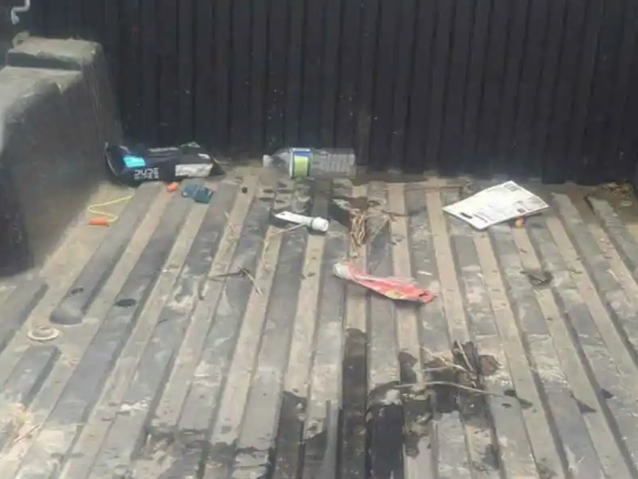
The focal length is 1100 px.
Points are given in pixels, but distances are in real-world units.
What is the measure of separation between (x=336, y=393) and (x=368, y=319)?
0.40m

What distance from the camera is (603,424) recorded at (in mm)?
2267

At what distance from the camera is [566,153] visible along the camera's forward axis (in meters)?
3.60

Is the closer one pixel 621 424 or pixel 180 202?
pixel 621 424

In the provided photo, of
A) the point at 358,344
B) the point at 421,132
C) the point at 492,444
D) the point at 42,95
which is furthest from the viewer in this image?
the point at 421,132

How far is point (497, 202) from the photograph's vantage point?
348 cm

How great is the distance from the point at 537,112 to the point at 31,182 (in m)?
1.62

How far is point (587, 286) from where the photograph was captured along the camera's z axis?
2.96 m

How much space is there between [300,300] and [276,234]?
44 centimetres

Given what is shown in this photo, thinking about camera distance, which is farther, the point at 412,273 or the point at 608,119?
the point at 608,119

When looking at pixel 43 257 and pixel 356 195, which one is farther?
pixel 356 195

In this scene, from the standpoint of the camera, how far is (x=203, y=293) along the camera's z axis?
2811mm

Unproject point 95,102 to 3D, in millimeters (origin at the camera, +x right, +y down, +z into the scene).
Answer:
(-694, -423, 3465)

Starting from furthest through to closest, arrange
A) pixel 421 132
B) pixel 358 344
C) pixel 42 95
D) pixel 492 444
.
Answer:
pixel 421 132 → pixel 42 95 → pixel 358 344 → pixel 492 444

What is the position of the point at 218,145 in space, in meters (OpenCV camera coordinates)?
(-0.33, -0.31, 3.69)

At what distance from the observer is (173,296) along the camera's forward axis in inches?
109

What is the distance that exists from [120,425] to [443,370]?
2.42 ft

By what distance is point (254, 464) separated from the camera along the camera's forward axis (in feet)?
6.81

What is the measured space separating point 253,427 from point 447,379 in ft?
1.59

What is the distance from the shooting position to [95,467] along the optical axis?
2.04 meters

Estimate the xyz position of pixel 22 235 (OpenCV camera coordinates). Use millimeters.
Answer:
(-756, -9, 2837)

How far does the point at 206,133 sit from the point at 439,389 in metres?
1.60

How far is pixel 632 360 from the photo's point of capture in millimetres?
2554
